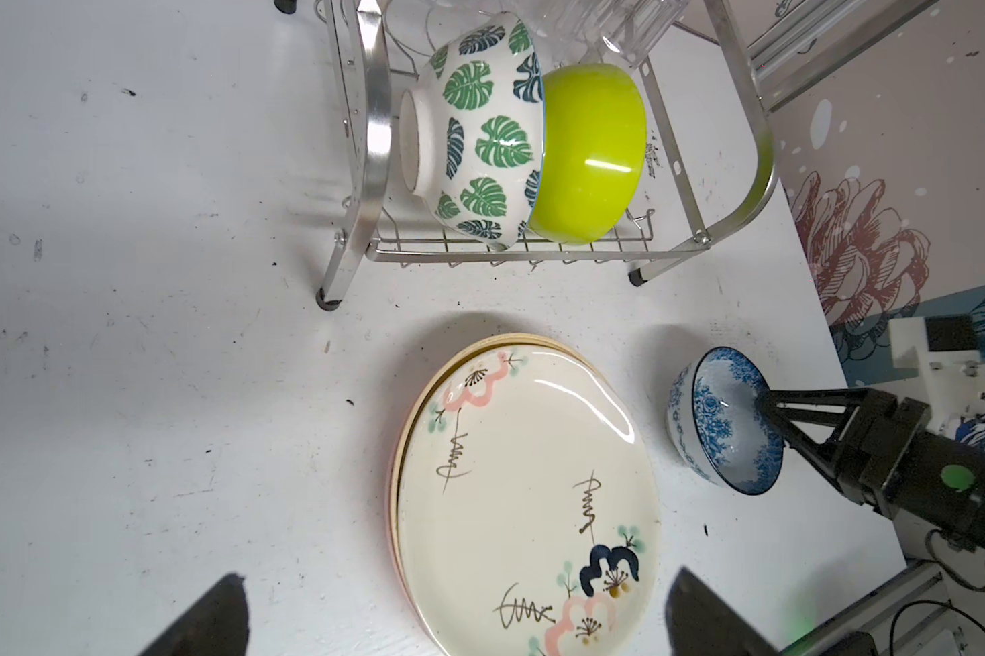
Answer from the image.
Compared with panning right, does panning the camera left carry less or more chance of the blue-patterned bowl @ (728, 445) blocking the middle of the view? Less
Would a gripper entering from the right border of the photo reach the blue-patterned bowl @ (728, 445) sooner than one entering from the left border? Yes
